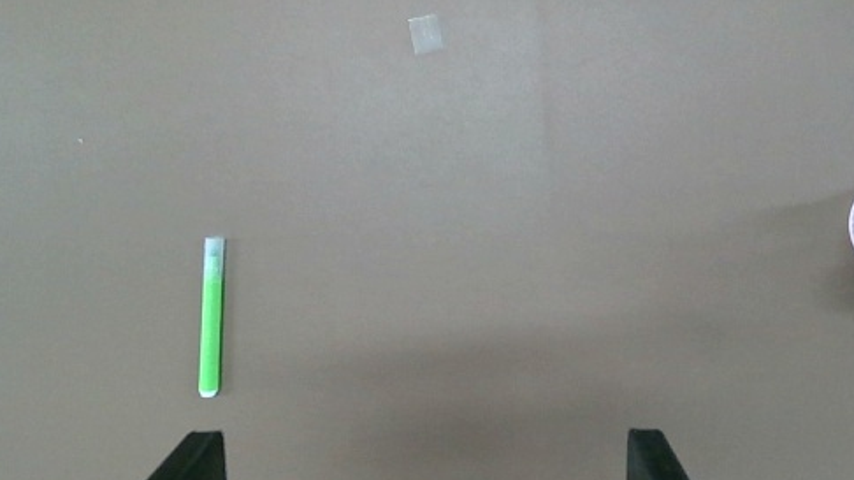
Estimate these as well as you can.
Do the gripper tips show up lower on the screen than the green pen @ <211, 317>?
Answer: yes
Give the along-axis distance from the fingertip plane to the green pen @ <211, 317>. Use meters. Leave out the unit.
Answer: 0.392
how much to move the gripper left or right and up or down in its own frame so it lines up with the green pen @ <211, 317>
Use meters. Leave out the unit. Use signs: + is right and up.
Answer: [-0.205, -0.080]
